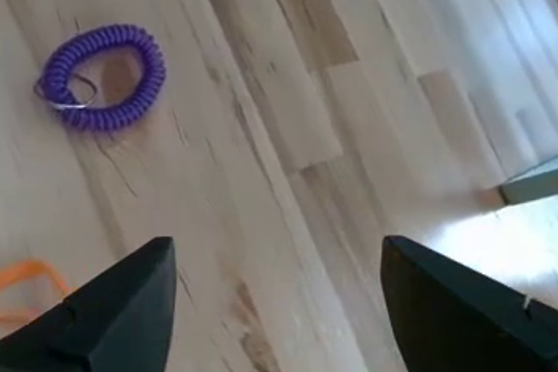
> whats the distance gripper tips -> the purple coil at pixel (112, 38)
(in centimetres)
Close to 14.7 centimeters.
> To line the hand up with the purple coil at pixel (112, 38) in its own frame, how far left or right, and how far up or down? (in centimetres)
Go 6.6 centimeters left and 3.0 centimeters up.
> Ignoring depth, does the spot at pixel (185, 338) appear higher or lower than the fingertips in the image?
In the image, the spot at pixel (185, 338) appears lower than the fingertips.
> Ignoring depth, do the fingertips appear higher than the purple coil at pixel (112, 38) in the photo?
No.
